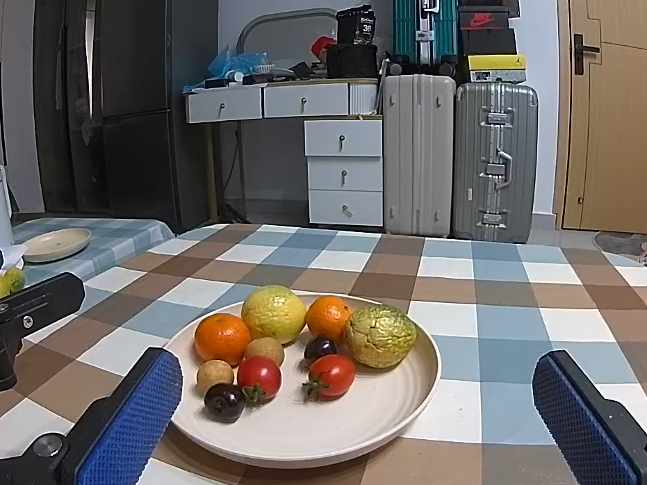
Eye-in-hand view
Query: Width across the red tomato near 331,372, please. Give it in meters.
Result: around 0.031 m
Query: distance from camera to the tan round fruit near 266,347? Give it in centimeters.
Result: around 30.1 cm
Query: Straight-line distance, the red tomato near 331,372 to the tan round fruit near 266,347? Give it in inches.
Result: around 2.2 in
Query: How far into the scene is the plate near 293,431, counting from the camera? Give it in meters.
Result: around 0.249 m
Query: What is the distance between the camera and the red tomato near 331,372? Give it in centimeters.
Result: around 27.6 cm
